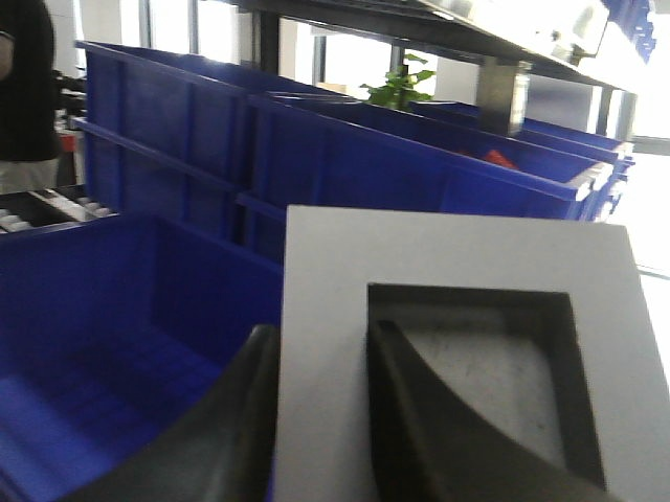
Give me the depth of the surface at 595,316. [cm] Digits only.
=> 11.5
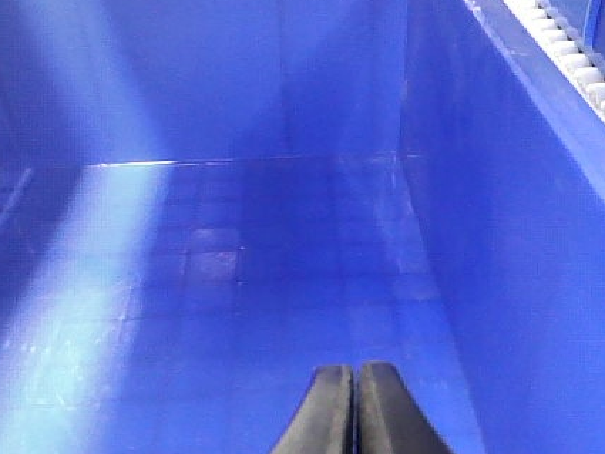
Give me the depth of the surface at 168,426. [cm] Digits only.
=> 34.2
